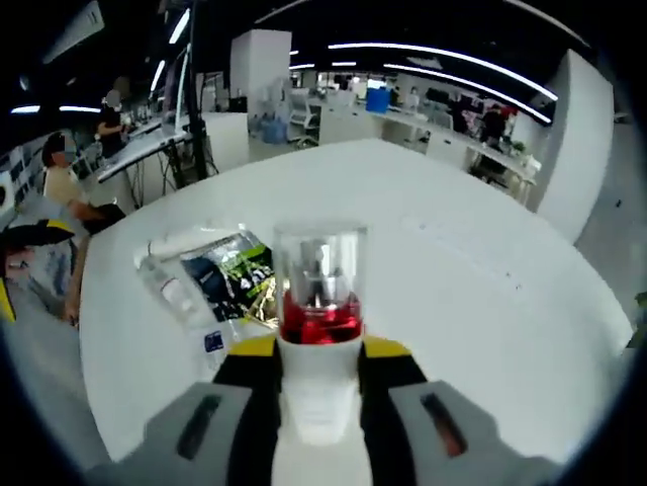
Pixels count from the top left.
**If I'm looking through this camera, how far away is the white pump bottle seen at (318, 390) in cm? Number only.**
8.0

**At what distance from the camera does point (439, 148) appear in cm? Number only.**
172.2

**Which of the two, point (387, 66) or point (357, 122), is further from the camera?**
point (387, 66)

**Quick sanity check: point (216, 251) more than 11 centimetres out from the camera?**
Yes.

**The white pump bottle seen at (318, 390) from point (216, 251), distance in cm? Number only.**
25.8

